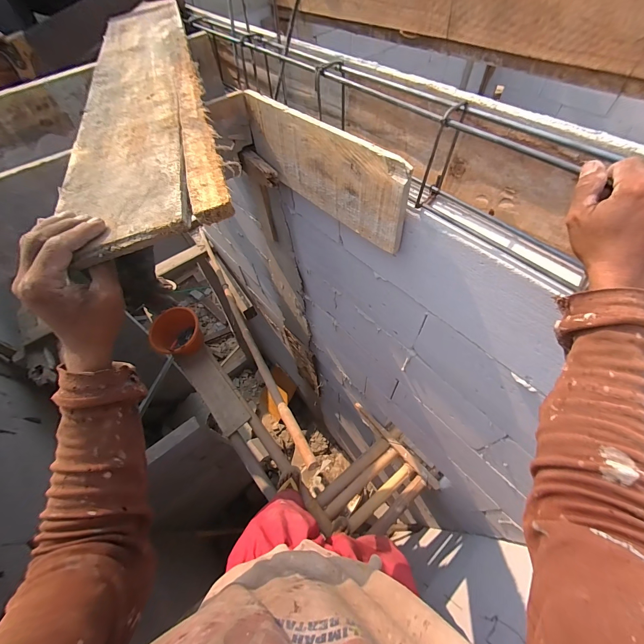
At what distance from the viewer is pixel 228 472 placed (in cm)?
213.5

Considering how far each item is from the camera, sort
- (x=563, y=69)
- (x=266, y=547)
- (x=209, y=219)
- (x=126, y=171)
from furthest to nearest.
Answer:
(x=563, y=69) → (x=266, y=547) → (x=126, y=171) → (x=209, y=219)

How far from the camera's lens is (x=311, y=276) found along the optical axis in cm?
103.3

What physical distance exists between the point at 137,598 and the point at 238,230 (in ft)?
4.436

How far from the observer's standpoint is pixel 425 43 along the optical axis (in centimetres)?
109.4

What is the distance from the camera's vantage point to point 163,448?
4.764 ft

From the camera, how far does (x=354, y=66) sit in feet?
1.705

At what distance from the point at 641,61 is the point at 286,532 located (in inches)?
56.29

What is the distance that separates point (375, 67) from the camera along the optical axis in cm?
50.1

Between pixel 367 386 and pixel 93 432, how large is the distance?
1080 millimetres

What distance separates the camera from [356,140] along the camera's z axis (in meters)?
0.500

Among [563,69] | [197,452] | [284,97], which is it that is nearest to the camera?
[284,97]

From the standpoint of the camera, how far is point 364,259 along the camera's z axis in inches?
28.13

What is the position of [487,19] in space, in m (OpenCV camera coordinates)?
(0.525, -0.959, 0.928)

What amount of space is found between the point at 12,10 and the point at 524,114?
135.8 centimetres

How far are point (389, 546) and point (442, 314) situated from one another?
2.080ft

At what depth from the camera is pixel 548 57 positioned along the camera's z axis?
87.1cm

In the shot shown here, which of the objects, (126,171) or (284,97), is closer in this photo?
(126,171)

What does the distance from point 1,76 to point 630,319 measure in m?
1.385

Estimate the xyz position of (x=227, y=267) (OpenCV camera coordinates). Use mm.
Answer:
(-636, -362, 1966)

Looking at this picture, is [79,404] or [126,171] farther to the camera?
[126,171]

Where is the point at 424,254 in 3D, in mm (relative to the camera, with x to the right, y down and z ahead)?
(194, -129, 556)

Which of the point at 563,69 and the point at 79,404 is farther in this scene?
the point at 563,69
